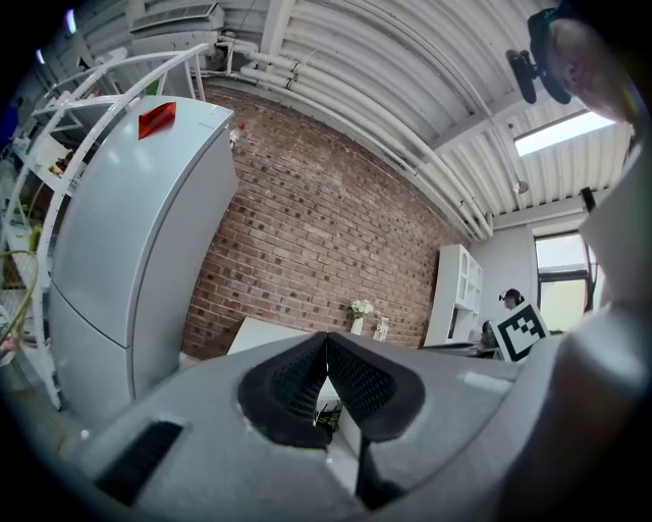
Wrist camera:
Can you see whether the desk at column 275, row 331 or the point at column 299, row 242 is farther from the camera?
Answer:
That would be the point at column 299, row 242.
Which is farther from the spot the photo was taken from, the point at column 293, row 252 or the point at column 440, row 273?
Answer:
The point at column 440, row 273, by depth.
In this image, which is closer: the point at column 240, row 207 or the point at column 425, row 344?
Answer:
The nearer one is the point at column 240, row 207.
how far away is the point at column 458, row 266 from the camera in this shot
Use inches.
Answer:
It's roughly 54.0 inches from the lens.
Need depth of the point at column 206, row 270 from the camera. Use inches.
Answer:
The point at column 206, row 270 sits about 31.9 inches away.
